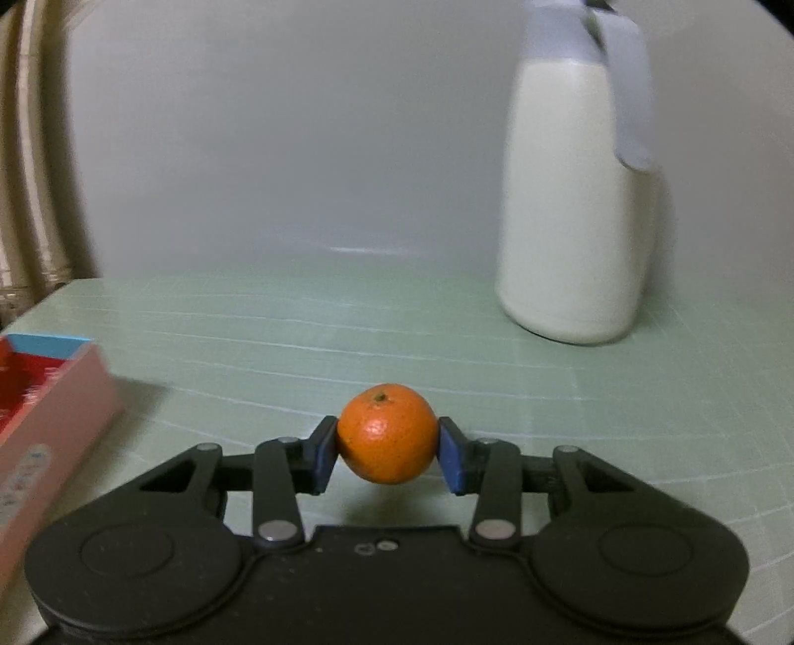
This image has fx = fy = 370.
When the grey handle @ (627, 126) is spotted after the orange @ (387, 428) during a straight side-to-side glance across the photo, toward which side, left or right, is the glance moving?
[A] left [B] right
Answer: B
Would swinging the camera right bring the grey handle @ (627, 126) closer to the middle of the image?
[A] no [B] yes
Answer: B
